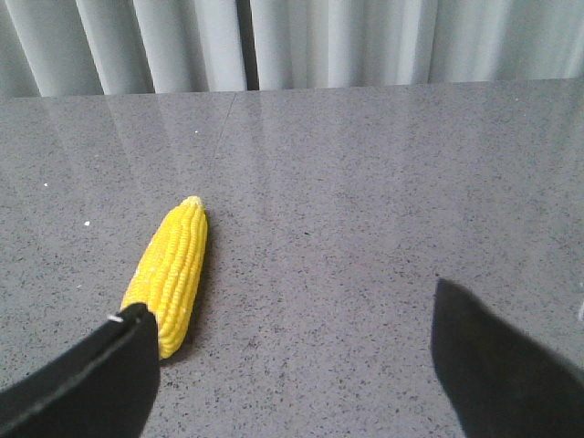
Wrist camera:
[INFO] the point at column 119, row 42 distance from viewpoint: 71.1 centimetres
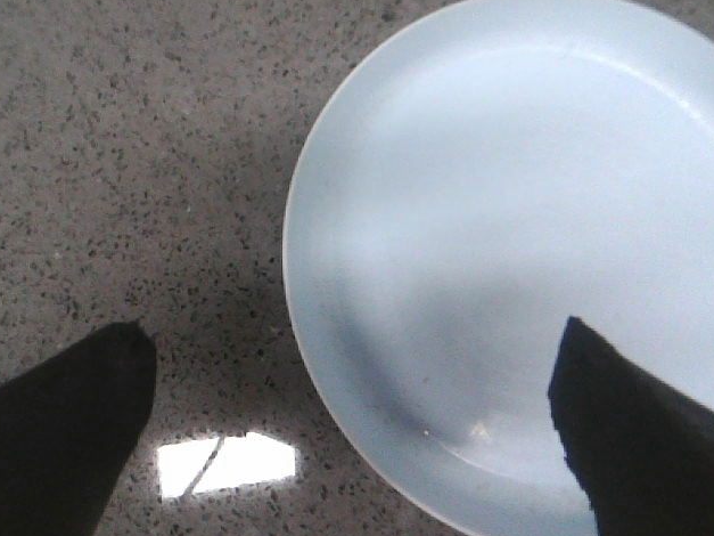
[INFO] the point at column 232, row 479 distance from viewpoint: 19.1 centimetres
